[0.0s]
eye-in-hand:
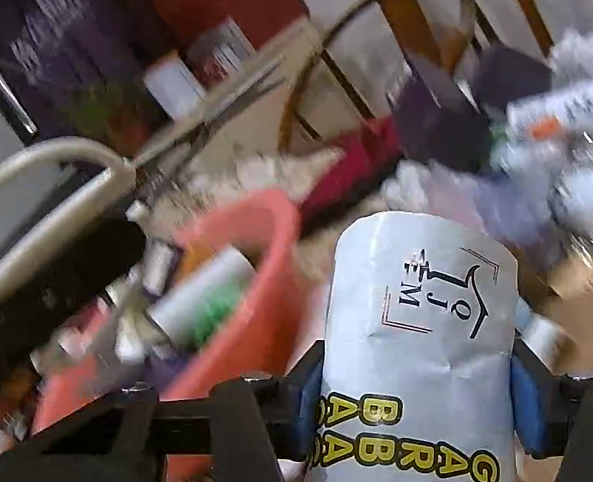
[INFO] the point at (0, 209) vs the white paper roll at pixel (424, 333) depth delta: 160 cm.
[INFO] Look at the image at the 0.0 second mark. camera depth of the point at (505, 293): 12 cm.
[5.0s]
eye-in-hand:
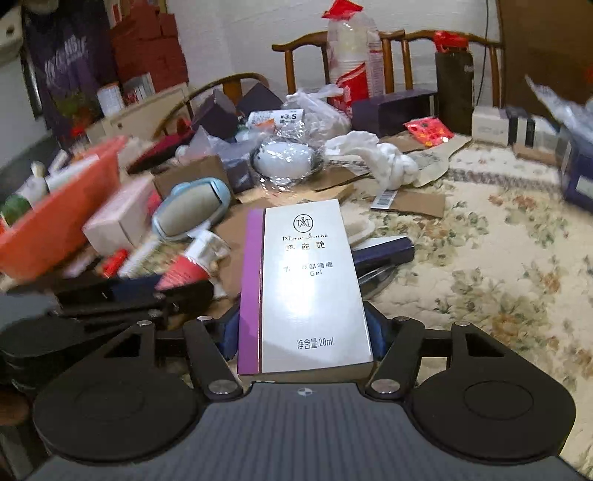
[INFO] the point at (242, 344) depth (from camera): 10 cm.
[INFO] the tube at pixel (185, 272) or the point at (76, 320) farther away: The tube at pixel (185, 272).
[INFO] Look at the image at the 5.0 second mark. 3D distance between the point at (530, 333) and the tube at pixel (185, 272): 23 cm.
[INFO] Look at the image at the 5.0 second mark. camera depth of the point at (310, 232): 14 cm.
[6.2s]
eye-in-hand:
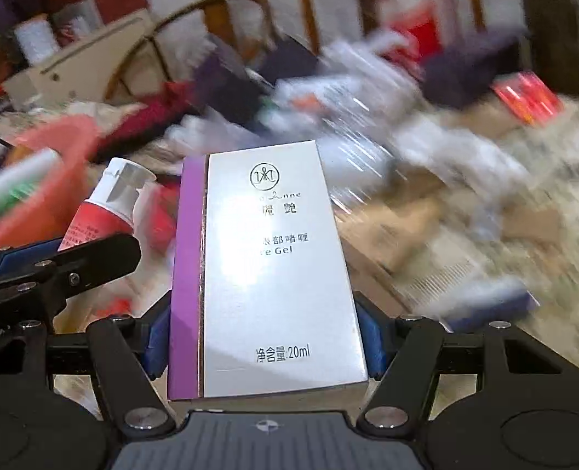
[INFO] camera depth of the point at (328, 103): 38 cm.
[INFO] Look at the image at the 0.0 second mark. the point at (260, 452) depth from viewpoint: 8 cm.
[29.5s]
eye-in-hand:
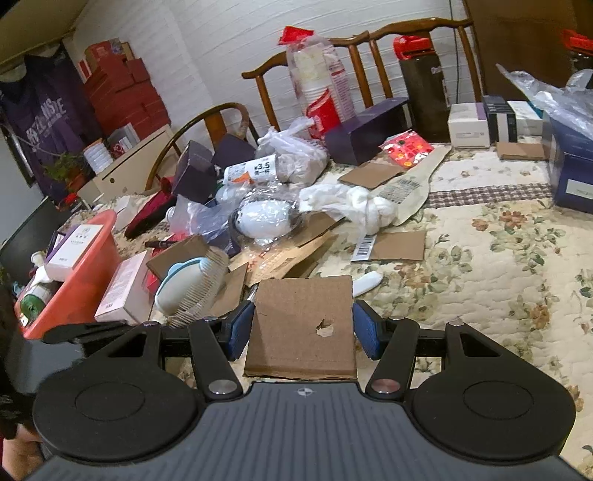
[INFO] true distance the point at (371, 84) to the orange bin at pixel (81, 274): 130 cm.
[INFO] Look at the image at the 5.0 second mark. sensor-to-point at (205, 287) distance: 17 cm.
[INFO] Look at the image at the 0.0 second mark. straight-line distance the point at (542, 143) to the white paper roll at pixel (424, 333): 33 cm.
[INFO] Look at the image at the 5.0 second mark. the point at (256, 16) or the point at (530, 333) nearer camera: The point at (530, 333).
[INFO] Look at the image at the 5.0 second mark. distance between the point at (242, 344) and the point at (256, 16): 156 cm.
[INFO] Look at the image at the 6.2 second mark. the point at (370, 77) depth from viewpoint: 40 cm.
